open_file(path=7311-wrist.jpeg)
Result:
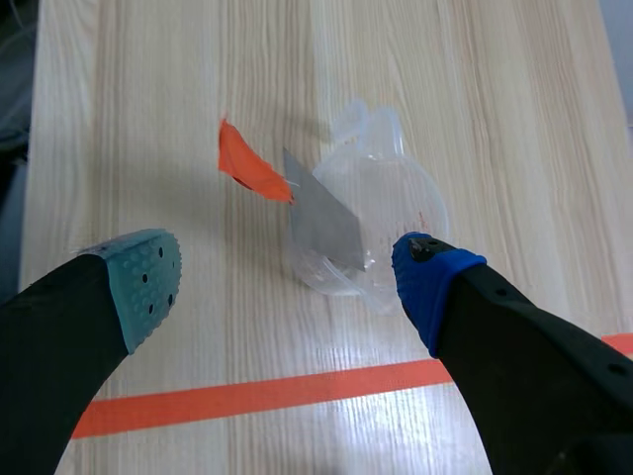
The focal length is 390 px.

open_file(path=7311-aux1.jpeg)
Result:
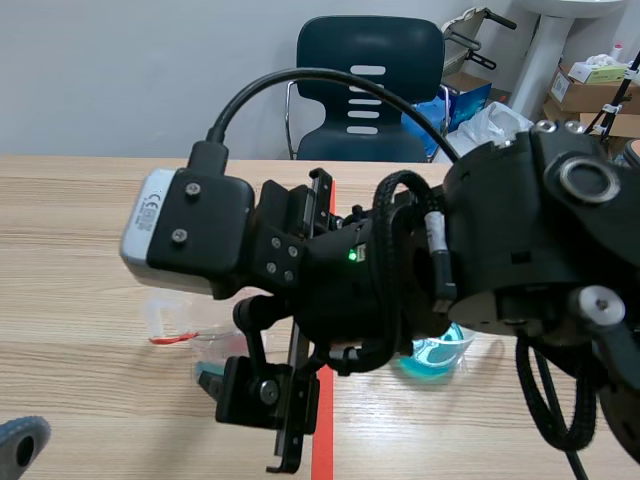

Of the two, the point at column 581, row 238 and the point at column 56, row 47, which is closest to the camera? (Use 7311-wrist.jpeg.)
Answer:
The nearer one is the point at column 56, row 47.
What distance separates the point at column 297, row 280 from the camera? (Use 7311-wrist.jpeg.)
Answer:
Close to 293 millimetres.
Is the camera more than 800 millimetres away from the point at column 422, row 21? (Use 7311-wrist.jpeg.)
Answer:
No
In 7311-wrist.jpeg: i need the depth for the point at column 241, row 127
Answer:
I'd say 302 millimetres.
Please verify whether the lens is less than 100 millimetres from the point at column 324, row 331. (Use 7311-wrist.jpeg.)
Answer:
No
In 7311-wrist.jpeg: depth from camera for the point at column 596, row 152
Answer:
The depth is 432 millimetres.
